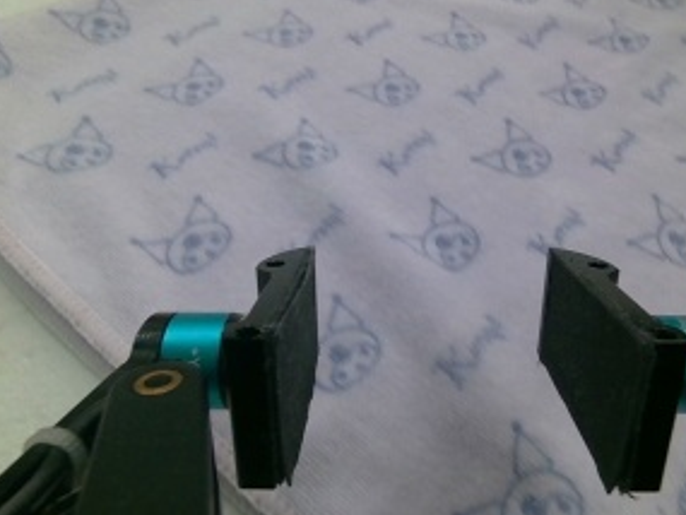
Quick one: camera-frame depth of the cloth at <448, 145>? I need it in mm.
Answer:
About 205 millimeters from the camera.
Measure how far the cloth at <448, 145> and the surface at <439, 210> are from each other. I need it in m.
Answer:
Around 0.035 meters, point to point.
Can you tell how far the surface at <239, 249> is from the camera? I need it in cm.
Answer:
That's 17.4 centimeters.
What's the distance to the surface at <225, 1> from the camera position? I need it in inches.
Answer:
Looks like 10.5 inches.
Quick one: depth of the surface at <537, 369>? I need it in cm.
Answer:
Its depth is about 14.7 centimeters.
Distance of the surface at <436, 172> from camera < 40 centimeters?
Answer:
Yes
